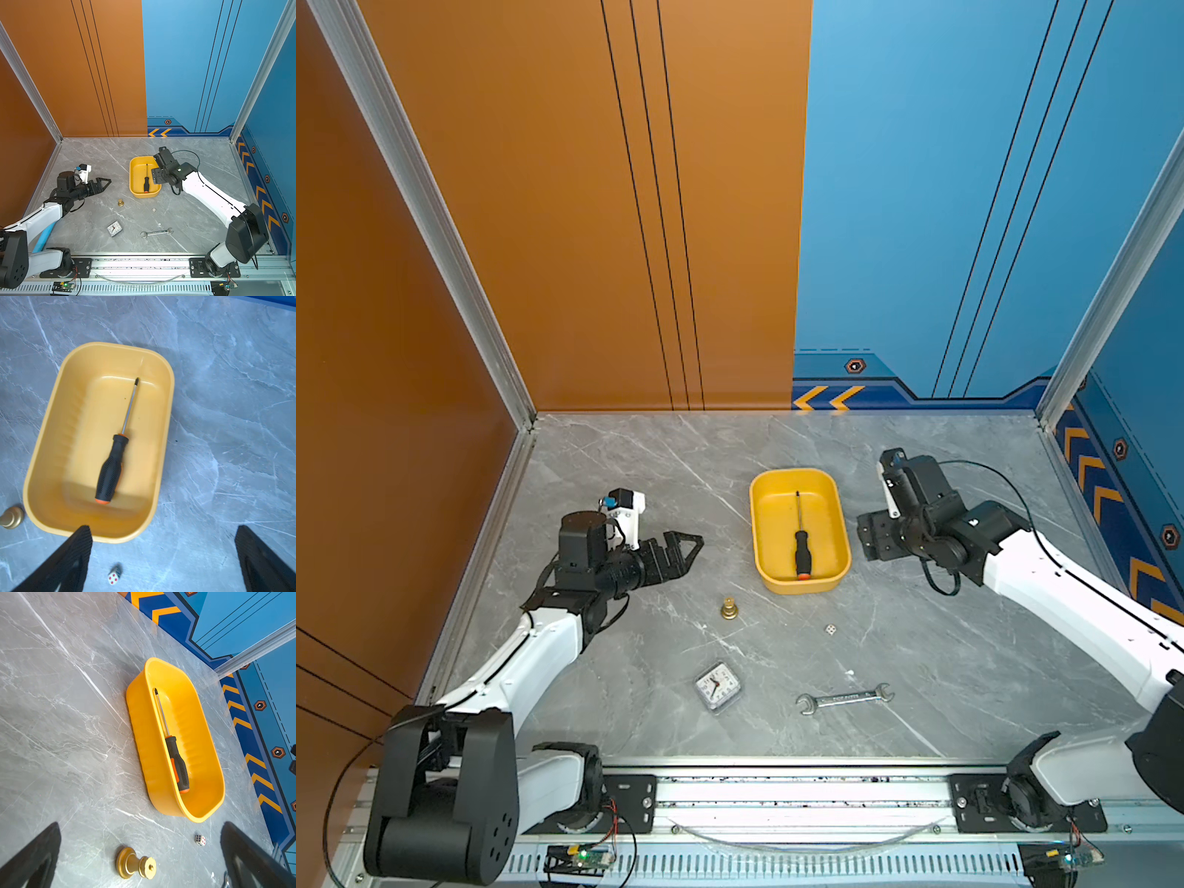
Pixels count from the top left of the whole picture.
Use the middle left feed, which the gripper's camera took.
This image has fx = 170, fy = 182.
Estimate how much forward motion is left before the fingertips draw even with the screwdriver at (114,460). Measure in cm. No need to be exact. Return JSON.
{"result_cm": 15}
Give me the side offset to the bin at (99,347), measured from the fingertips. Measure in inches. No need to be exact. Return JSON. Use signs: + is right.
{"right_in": -4}
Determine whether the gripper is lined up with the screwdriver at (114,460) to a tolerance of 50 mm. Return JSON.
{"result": false}
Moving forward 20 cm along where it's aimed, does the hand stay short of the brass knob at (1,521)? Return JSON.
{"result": false}
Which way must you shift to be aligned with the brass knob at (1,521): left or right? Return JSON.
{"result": "left"}
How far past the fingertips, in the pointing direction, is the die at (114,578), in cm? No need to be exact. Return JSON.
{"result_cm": 6}
